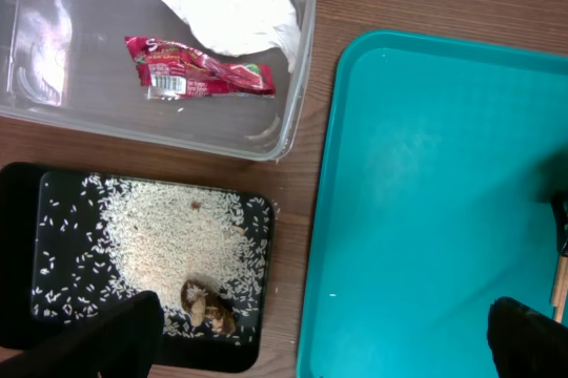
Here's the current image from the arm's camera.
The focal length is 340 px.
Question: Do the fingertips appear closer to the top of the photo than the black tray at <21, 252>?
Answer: no

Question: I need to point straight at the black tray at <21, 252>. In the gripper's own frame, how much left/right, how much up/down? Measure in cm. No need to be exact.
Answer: left by 32 cm / down by 14 cm

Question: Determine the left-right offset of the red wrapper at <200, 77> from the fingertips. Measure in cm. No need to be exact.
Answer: left by 12 cm

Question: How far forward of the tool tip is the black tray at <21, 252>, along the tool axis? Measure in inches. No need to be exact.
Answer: roughly 9 in

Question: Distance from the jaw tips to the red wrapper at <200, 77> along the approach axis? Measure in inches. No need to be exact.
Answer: roughly 11 in

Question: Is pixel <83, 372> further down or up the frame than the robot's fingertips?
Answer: down

